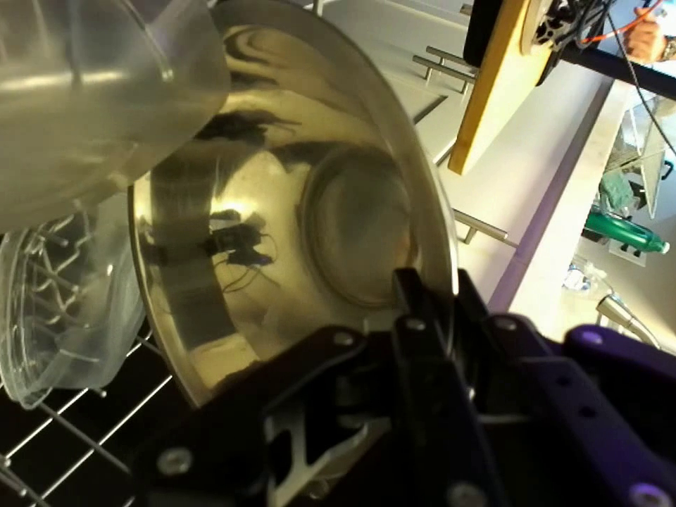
pixel <248, 284> camera depth: 24.2 centimeters.
pixel <591, 164> camera depth: 80.2 centimeters.
pixel <661, 274> camera depth: 170.8 centimeters.
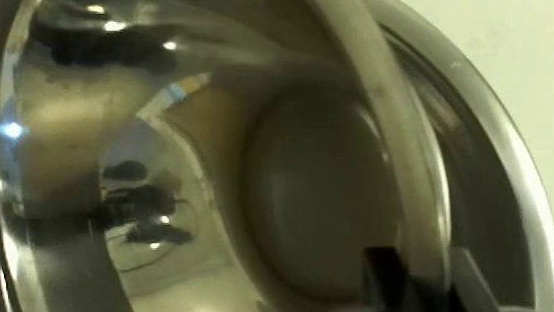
pixel <265, 83> camera depth: 23.4 centimeters.
pixel <256, 280> camera depth: 25.4 centimeters.
pixel <15, 116> camera depth: 24.8 centimeters.
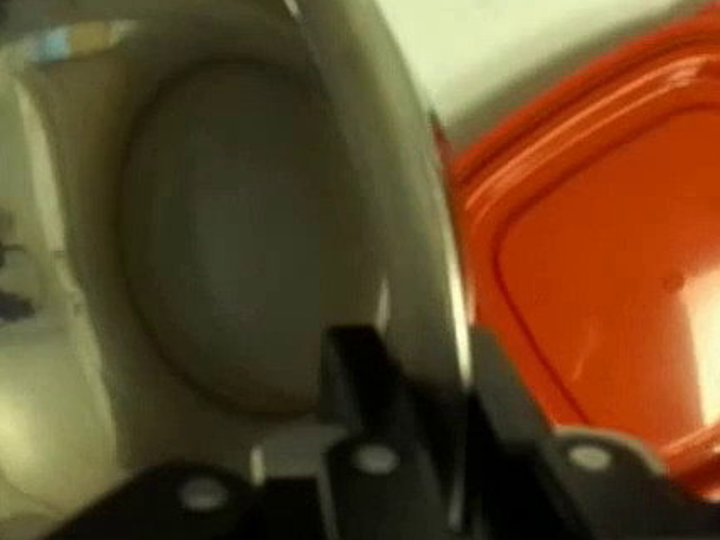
pixel <293, 364> camera depth: 22.7 centimeters.
pixel <44, 303> camera depth: 25.2 centimeters.
pixel <407, 263> camera depth: 14.9 centimeters.
